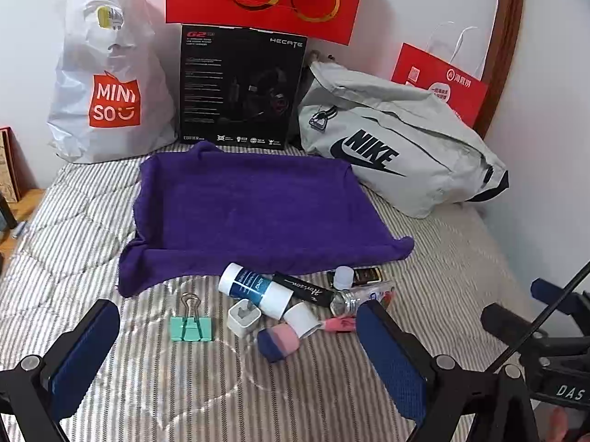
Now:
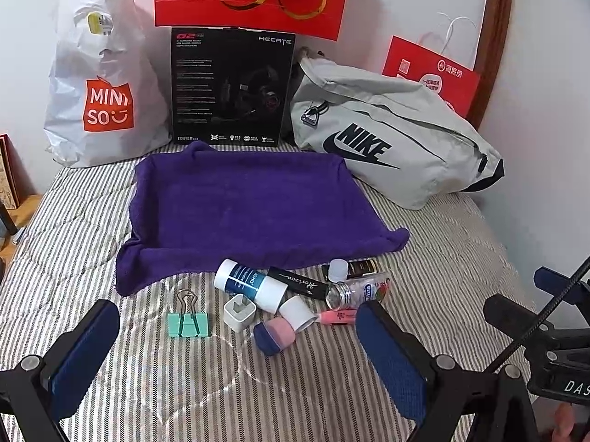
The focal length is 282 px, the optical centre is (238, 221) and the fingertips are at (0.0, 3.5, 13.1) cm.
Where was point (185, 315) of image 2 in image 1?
[188, 319]
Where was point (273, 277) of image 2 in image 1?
[278, 283]
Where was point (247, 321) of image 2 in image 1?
[251, 327]
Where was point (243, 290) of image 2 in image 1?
[248, 295]
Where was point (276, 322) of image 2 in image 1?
[280, 329]
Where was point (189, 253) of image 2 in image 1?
[194, 254]
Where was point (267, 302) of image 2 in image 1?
[272, 308]
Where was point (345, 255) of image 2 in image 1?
[350, 261]
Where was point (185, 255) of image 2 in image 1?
[190, 256]
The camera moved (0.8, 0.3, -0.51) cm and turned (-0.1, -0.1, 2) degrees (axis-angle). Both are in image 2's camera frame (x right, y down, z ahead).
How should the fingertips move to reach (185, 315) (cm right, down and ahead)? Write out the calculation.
In image 1: (188, 319)
Lens distortion: small
With the camera's turn undone = (188, 319) rotated by (0.1, 0.1, -2) degrees = (192, 320)
Parallax in x = 192 - 185 = 7 px, too small to triangulate
Depth: about 27.7 cm
Right of the camera: about -5.5 cm
Down from the camera: about 9.8 cm
From the fingertips = (right, down, depth) - fingertips = (-5.5, 9.8, 27.7) - (0.0, 3.5, 13.1) = (-5.5, 6.3, 14.6) cm
Would closing now pinch that exact spot? no
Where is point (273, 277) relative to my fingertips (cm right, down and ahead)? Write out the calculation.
In image 1: (278, 283)
Lens distortion: small
With the camera's turn undone = (278, 283) rotated by (0.1, 0.1, -2) degrees = (281, 281)
Parallax in x = 281 - 273 = 8 px, too small to triangulate
Depth: about 32.1 cm
Right of the camera = (x - centre x) * depth / focal length = (273 - 238) * 32.1 / 282 = 4.0 cm
Down from the camera = (y - centre y) * depth / focal length = (277 - 221) * 32.1 / 282 = 6.4 cm
From the fingertips = (right, down, depth) - fingertips = (4.0, 6.4, 32.1) - (0.0, 3.5, 13.1) = (4.0, 2.9, 19.0) cm
Would closing now pinch that exact spot? no
